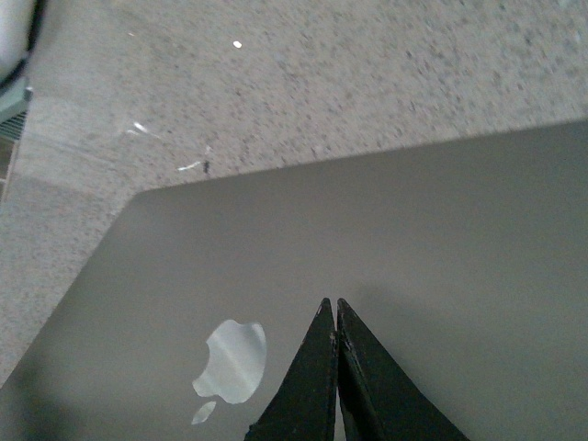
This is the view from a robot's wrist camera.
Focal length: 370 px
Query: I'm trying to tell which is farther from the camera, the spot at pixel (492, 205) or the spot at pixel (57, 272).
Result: The spot at pixel (57, 272).
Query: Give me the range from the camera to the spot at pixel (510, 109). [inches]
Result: 5.6 inches.
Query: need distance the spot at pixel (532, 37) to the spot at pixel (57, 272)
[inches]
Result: 15.0 inches.
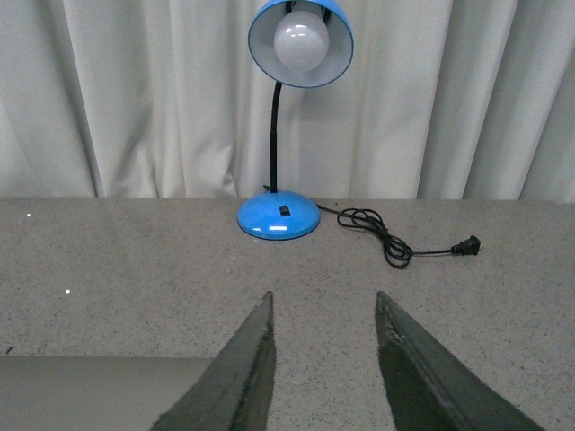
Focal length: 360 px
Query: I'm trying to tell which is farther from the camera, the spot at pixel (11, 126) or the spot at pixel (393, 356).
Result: The spot at pixel (11, 126).
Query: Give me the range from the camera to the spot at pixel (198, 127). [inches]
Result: 23.6 inches.
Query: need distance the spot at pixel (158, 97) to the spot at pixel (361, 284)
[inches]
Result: 18.3 inches.
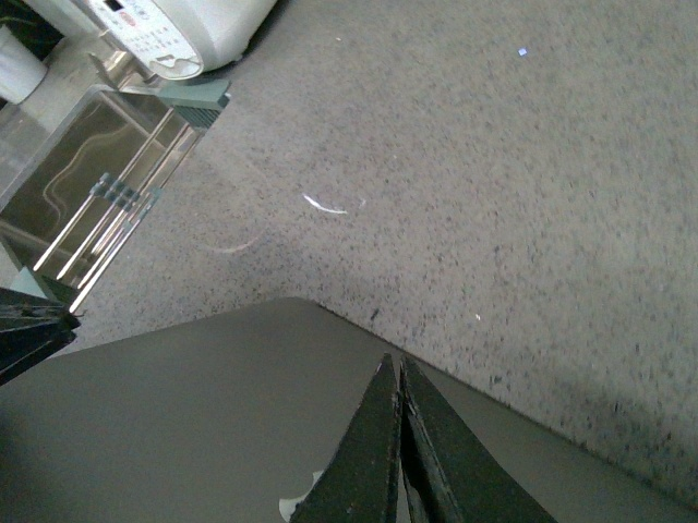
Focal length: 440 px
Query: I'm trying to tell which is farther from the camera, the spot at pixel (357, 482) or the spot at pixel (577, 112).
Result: The spot at pixel (577, 112).
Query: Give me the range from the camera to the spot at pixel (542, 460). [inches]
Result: 7.4 inches.
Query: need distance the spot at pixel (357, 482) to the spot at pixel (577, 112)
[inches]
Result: 11.1 inches.
